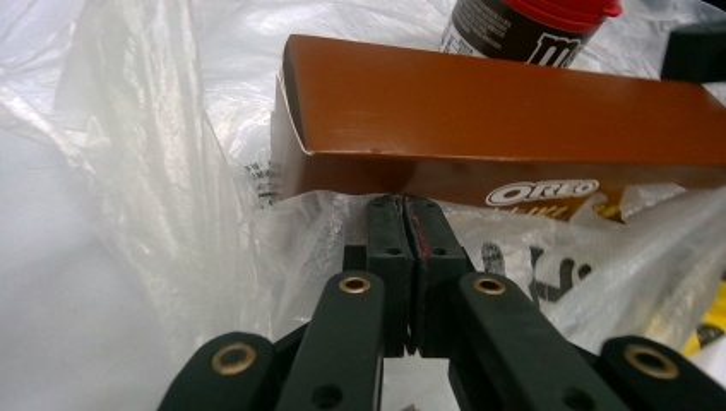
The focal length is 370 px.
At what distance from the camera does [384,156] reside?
0.267ft

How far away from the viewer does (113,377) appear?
94 millimetres

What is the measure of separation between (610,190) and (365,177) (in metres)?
0.081

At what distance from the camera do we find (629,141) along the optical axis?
112 millimetres

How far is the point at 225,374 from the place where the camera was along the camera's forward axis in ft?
0.176

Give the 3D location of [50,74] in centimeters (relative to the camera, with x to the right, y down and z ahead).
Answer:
(-12.0, -5.0, 14.1)

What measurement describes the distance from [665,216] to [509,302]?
110 mm

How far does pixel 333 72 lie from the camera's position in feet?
0.299

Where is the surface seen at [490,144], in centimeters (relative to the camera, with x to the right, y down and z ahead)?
(3.1, -1.5, 9.2)

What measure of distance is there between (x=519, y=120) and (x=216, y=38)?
150mm

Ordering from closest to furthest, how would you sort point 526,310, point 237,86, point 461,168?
point 526,310 → point 461,168 → point 237,86

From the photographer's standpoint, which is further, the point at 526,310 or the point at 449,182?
the point at 449,182

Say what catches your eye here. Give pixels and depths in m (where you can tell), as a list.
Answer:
- box [512, 110]: 0.102 m
- plastic bag [172, 172]

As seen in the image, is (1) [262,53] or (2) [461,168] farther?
(1) [262,53]

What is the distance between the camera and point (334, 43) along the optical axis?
9.7cm

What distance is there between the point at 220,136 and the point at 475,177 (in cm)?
9.6

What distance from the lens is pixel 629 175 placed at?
0.109 m

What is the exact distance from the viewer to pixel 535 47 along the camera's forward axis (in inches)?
6.36
